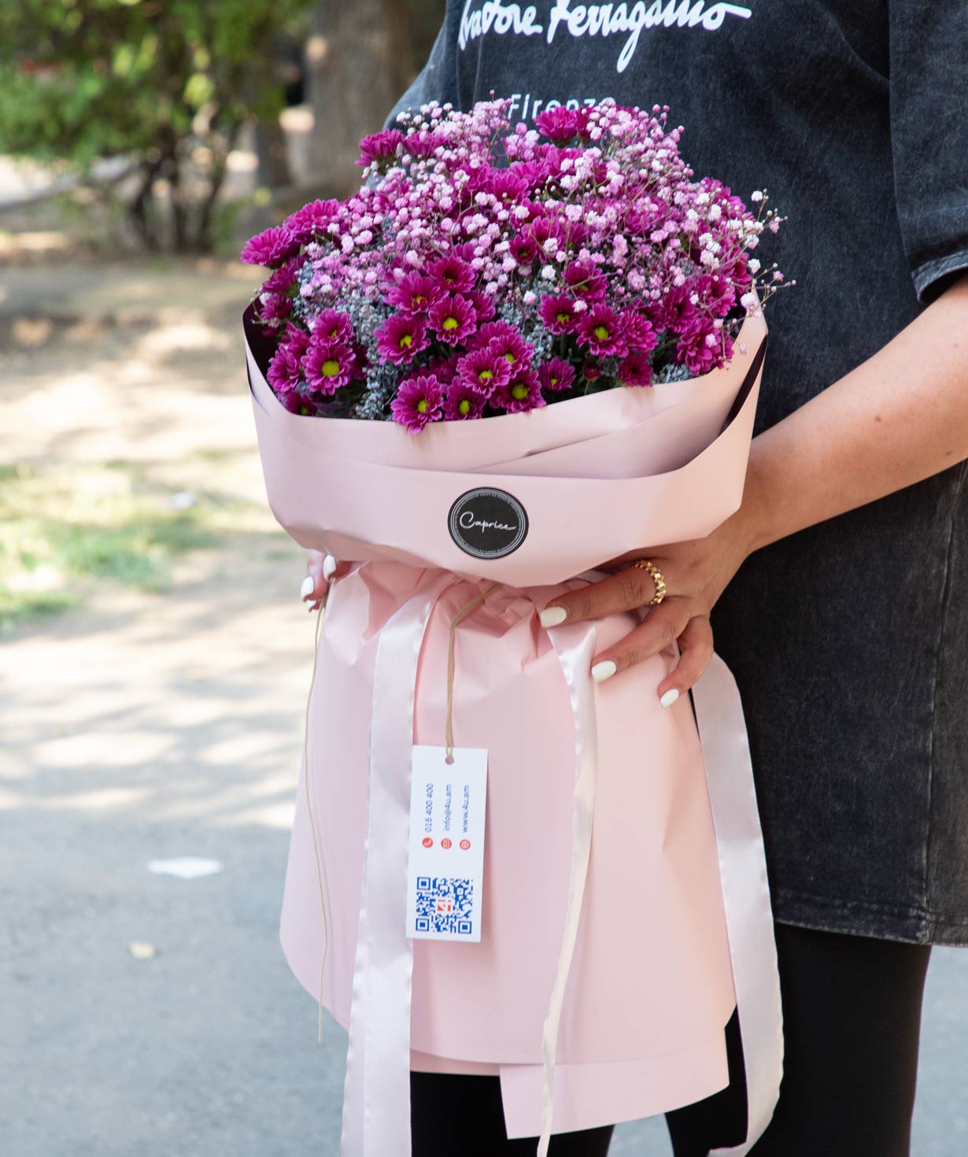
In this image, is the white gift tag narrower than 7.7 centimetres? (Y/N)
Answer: Y
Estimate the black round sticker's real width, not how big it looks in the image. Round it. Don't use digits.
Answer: Four centimetres
